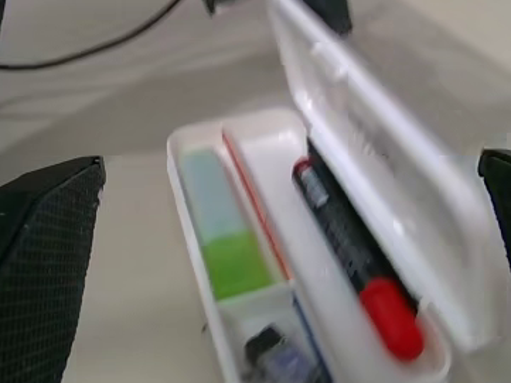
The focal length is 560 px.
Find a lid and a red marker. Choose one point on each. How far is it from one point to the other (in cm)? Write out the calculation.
Lid: pixel (353, 136), depth ≈ 29.2 cm
Red marker: pixel (350, 239), depth ≈ 28.3 cm
Gap across the image ≈ 5.2 cm
Depth gap = 29.2 − 28.3 = 0.9 cm
Straight-line distance = √(gap across the image² + depth gap²) = √(5.2² + 0.9²) = 5.3 cm
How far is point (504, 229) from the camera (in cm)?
9.4
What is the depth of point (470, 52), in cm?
46.0
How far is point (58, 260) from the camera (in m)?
0.08
